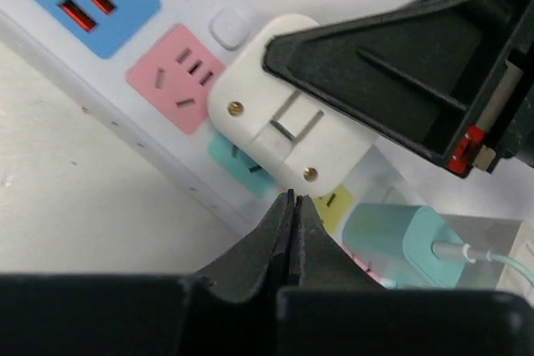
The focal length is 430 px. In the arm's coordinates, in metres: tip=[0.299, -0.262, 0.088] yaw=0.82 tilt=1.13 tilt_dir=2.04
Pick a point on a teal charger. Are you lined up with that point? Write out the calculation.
Teal charger: pixel (392, 238)
Going straight down, the gripper lands at: (241, 205)
Gap right in the picture ≈ 0.055 m
Gap up in the picture ≈ -0.013 m
Picture right, in the arm's axes = (cos(yaw), sin(yaw)) = (cos(0.82), sin(0.82)) = (0.682, 0.731)
Picture up, in the arm's axes = (-sin(yaw), cos(yaw)) = (-0.731, 0.682)
Move = gap right × picture right + gap up × picture up = 0.055 × (0.682, 0.731) + (-0.013) × (-0.731, 0.682) = (0.047, 0.031) m
New position = tip + move = (0.299, -0.262) + (0.047, 0.031) = (0.346, -0.231) m
Length of the move = √(0.047² + 0.031²) = 0.056 m
Lined up (within 0.02 m)? 0.056 ≥ 0.02, so no
